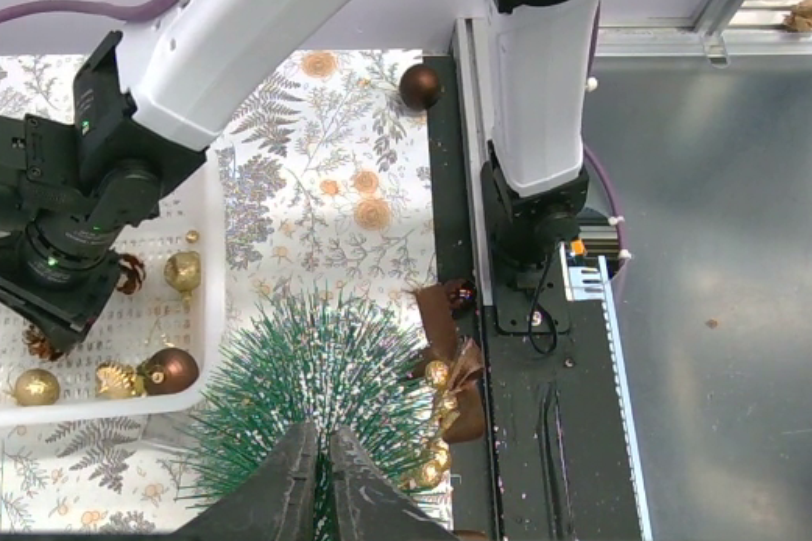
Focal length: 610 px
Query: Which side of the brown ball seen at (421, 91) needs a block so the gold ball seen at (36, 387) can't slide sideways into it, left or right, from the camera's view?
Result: left
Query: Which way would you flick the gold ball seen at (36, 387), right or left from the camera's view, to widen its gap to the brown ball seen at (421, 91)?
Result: left
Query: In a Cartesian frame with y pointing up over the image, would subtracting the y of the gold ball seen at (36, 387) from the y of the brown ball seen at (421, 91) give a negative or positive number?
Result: positive
